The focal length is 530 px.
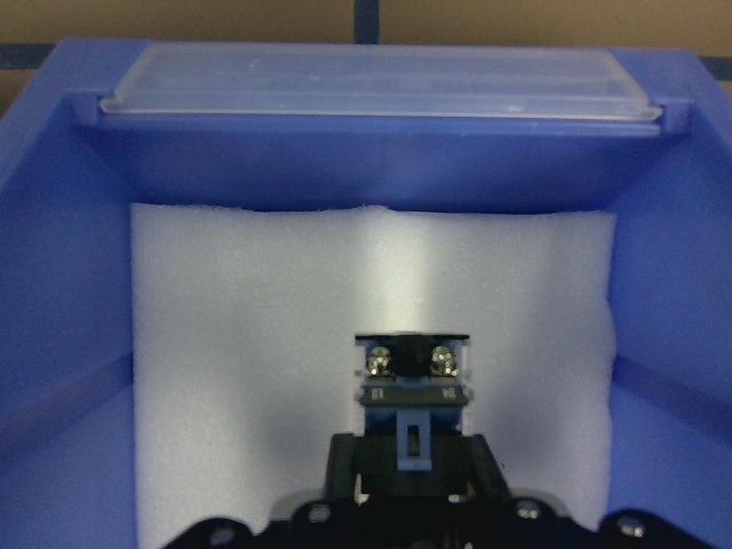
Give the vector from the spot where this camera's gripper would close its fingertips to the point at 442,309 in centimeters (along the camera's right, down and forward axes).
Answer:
(1.5, -4.6, 3.8)

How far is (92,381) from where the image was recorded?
16.7 centimetres

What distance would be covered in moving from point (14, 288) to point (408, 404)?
0.337 ft

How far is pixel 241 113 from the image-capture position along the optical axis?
0.155 m

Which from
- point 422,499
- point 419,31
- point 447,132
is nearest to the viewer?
point 422,499

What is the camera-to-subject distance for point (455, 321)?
0.198 m

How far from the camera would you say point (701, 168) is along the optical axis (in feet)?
0.508

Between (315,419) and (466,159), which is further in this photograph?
(315,419)

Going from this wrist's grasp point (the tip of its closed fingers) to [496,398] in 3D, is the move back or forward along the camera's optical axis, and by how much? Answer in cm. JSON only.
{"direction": "forward", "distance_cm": 4.1}

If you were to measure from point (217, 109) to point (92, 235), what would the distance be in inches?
2.23

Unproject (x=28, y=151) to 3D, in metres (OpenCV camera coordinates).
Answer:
(-0.087, -0.030, 0.134)

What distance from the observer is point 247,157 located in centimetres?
16.8

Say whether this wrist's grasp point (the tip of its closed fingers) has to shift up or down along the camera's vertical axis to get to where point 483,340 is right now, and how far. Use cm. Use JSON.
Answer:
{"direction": "up", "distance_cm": 3.4}

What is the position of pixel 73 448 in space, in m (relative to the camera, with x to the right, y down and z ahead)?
(-0.089, 0.053, 0.157)

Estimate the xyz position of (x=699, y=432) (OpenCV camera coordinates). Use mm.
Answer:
(97, 48, 156)

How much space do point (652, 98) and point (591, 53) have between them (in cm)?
2.8

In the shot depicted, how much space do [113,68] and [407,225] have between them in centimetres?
10.8

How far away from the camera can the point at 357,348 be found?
15.6 cm

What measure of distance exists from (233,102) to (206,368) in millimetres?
98

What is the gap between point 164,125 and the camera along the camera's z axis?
155 millimetres

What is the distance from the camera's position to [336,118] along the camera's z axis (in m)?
0.156

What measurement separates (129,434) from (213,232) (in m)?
0.081

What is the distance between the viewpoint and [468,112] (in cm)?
15.8

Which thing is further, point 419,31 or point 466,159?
point 419,31

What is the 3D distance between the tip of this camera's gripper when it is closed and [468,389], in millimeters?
50

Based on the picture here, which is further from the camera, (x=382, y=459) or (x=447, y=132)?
(x=447, y=132)

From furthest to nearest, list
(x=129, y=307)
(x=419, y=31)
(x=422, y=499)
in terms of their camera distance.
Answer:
(x=419, y=31)
(x=129, y=307)
(x=422, y=499)
